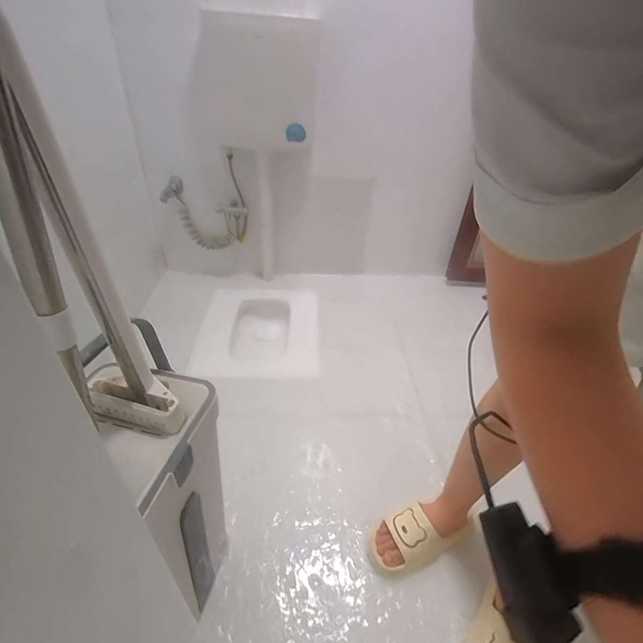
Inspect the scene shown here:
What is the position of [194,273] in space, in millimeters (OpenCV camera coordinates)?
(-533, -203, 1502)

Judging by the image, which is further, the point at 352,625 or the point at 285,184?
the point at 285,184

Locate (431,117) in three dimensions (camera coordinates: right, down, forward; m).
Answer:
(0.447, -0.828, 1.457)

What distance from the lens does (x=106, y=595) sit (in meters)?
0.591

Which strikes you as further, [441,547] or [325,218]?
[325,218]

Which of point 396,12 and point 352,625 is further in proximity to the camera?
point 396,12

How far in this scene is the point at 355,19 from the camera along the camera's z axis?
1191mm

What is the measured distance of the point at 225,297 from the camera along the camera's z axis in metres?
1.435

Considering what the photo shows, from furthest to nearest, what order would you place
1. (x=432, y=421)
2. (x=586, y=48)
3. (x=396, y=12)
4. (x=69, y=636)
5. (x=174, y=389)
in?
(x=396, y=12)
(x=432, y=421)
(x=69, y=636)
(x=174, y=389)
(x=586, y=48)

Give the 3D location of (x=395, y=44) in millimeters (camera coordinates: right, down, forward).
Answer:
(269, -1014, 1312)

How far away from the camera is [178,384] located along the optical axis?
0.490 meters

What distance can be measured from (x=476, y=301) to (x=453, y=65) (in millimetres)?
942

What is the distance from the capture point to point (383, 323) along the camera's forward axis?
138.7cm

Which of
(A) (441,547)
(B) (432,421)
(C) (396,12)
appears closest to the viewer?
(A) (441,547)

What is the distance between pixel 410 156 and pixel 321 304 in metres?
0.721

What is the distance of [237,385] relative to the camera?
1036mm

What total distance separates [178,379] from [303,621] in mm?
489

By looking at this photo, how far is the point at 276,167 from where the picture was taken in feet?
4.592

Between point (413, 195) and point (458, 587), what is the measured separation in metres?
1.389

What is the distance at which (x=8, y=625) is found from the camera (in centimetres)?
52.3

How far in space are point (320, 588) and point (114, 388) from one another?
52.7cm

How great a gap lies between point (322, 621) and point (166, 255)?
1.287 meters

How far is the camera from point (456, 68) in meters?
1.431
